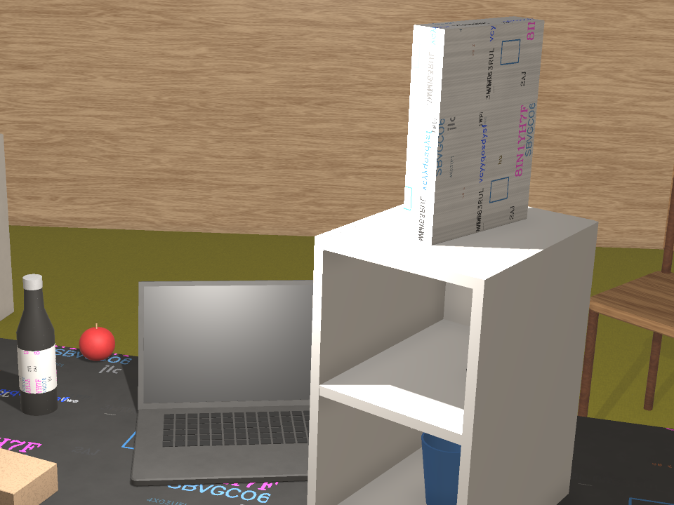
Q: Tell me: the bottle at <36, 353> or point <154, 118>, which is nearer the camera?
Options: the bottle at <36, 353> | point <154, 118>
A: the bottle at <36, 353>
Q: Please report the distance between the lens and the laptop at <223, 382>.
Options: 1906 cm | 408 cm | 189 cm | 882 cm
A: 189 cm
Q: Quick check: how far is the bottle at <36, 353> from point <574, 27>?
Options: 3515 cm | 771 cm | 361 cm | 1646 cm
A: 361 cm
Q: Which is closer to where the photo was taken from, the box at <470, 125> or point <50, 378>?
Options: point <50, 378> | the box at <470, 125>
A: the box at <470, 125>
